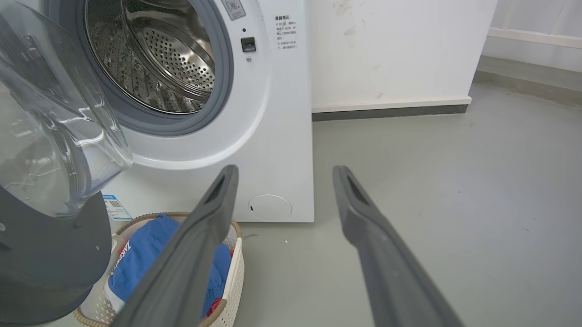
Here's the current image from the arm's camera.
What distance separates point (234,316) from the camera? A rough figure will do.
47 centimetres
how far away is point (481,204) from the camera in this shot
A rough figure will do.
70 centimetres
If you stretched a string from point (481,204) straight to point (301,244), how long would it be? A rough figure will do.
53 centimetres
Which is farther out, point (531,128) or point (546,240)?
point (531,128)
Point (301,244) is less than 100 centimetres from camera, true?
yes
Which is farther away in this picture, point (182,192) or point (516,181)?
point (516,181)
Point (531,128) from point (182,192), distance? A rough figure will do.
129 centimetres
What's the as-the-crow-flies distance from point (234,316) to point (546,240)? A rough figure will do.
76 centimetres
